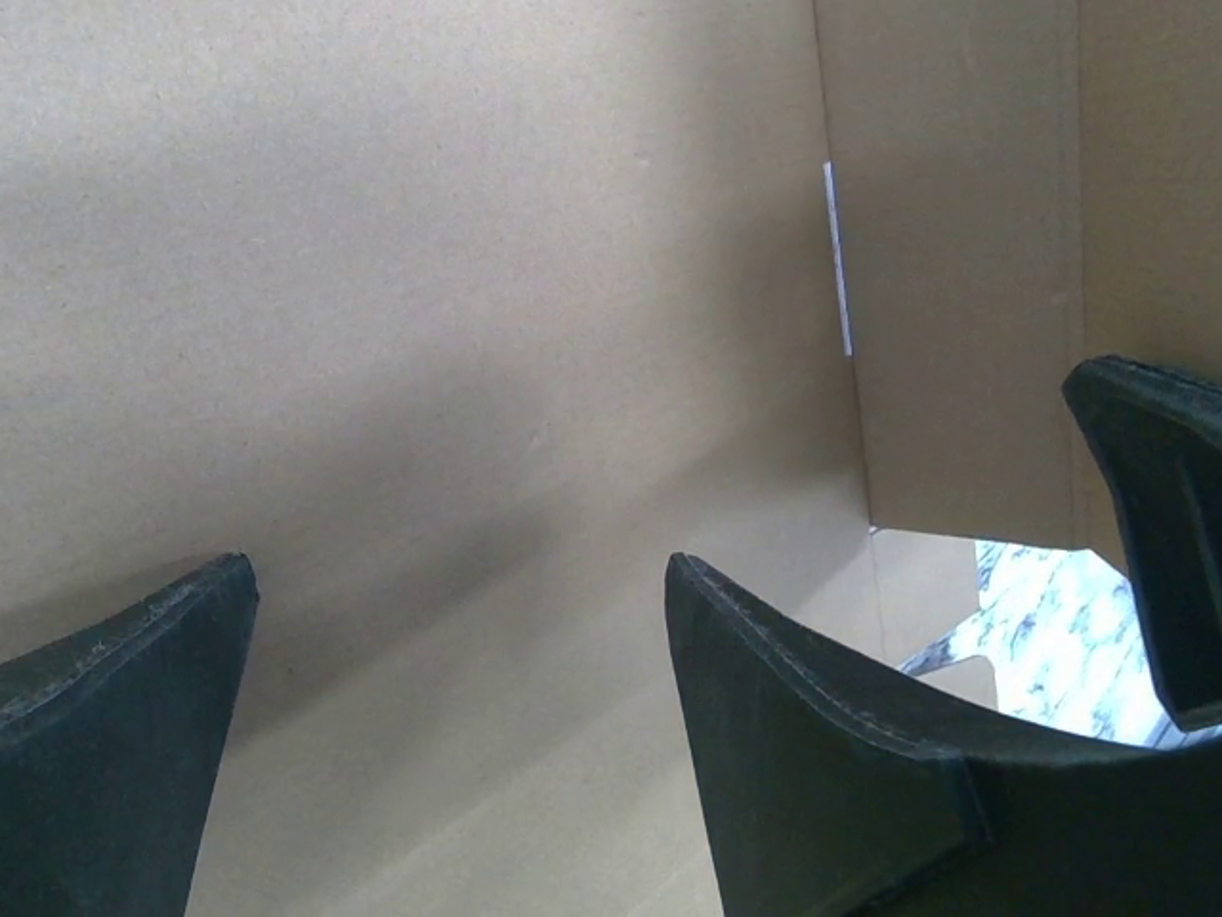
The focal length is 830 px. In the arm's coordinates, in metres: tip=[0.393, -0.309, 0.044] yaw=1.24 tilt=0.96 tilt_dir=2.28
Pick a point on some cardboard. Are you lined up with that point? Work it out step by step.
Cardboard: at (1051, 172)
Going straight down, the gripper lands at: (381, 550)
Offset right in the picture ~ 0.148 m
Offset up in the picture ~ 0.085 m
Picture right, in the arm's axes = (cos(yaw), sin(yaw)) = (cos(1.24), sin(1.24)) = (0.325, 0.946)
Picture up, in the arm's axes = (-sin(yaw), cos(yaw)) = (-0.946, 0.325)
Move = offset right * picture right + offset up * picture up = 0.148 * (0.325, 0.946) + 0.085 * (-0.946, 0.325) = (-0.032, 0.168) m
Target = tip + move = (0.393, -0.309) + (-0.032, 0.168) = (0.361, -0.141) m
Length of the move = sqrt((-0.032)**2 + 0.168**2) = 0.171 m
Lined up (within 0.02 m)? 0.171 >= 0.02, so no
